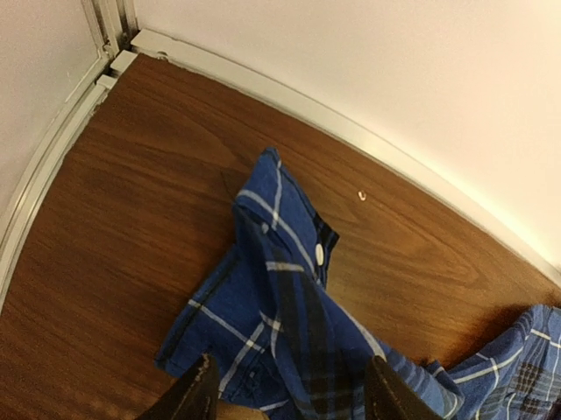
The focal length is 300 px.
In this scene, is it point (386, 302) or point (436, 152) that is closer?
point (386, 302)

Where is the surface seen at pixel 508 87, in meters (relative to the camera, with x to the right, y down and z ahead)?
(0.139, -0.083, 0.137)

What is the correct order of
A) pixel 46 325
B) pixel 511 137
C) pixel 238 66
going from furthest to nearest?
pixel 238 66 → pixel 511 137 → pixel 46 325

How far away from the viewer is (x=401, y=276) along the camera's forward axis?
8.19 inches

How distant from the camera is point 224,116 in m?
0.193

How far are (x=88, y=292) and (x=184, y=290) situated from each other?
6.1 cm

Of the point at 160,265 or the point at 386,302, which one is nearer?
the point at 160,265

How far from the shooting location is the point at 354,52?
0.559 feet

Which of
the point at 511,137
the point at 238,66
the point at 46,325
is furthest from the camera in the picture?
the point at 238,66

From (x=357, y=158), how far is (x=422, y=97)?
68mm

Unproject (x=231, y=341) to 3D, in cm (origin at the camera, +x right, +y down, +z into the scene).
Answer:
(-3.4, 7.4, 16.4)

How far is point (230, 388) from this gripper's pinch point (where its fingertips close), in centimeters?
9.0

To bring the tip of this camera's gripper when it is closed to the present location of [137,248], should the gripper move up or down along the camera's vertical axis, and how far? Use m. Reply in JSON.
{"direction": "up", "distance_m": 0.035}

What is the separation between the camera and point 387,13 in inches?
5.26

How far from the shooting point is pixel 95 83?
0.187 m

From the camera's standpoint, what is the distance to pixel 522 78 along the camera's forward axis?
0.413 ft

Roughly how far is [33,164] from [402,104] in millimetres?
274

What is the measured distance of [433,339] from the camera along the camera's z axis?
0.207 m

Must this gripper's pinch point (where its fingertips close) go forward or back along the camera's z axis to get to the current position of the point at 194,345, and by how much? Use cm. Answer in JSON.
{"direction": "forward", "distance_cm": 6.4}

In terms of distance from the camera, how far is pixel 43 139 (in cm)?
16.6

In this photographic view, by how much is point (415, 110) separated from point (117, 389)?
0.279 m

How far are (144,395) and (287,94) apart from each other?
23.5cm

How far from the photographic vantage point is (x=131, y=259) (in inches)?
6.26

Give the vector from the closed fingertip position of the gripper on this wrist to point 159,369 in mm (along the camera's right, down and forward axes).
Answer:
(-78, 38, 57)

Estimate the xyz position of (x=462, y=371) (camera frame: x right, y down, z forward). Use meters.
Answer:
(0.145, 0.127, 0.193)

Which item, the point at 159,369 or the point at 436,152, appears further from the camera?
the point at 436,152

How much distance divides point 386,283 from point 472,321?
0.110 m
